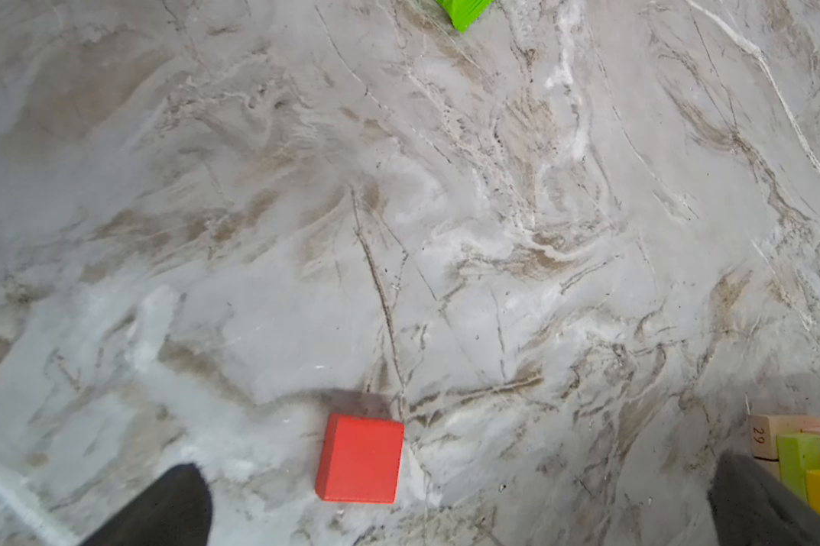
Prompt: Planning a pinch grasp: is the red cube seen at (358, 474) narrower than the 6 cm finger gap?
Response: yes

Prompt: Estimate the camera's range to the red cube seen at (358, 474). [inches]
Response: The depth is 8.3 in.

